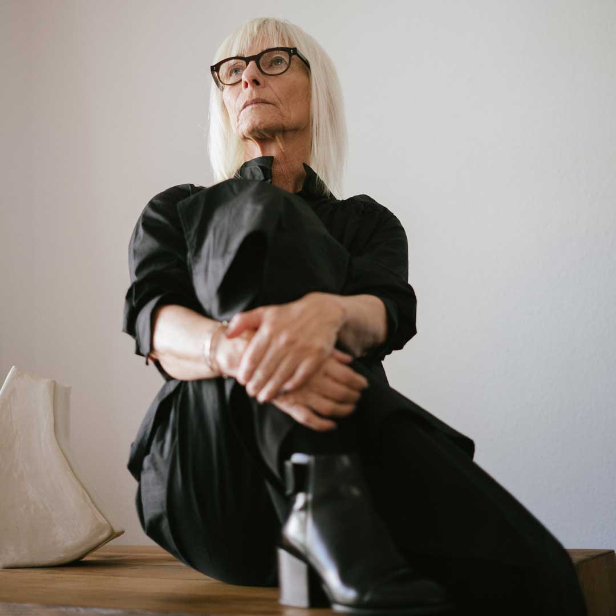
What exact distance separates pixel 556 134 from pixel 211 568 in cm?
140

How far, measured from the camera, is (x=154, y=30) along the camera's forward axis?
2430 mm

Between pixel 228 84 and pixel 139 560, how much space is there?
89 cm

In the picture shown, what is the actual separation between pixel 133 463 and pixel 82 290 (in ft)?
4.89

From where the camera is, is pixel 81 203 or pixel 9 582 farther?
pixel 81 203

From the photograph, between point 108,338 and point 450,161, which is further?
point 108,338

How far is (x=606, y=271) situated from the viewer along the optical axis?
1.78m

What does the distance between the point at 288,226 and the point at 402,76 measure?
1.39 metres

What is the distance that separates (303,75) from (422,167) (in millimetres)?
763

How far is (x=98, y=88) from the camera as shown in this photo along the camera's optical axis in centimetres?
247

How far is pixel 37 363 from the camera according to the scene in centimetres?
238

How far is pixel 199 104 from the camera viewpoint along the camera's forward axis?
7.73ft

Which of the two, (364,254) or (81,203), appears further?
(81,203)

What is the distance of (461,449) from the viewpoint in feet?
3.09

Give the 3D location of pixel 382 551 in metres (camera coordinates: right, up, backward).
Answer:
(0.07, -0.21, -0.66)

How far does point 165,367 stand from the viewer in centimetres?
93

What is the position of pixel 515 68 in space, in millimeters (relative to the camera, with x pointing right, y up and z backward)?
(536, 617, -1920)

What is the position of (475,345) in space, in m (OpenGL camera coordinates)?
(0.43, -0.10, -1.91)

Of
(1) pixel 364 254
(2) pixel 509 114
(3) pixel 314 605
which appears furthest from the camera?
(2) pixel 509 114

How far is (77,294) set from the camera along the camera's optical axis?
94.1 inches

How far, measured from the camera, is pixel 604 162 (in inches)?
70.8

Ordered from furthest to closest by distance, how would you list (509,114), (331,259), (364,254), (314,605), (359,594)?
(509,114)
(364,254)
(331,259)
(314,605)
(359,594)

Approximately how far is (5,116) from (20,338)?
28.4 inches
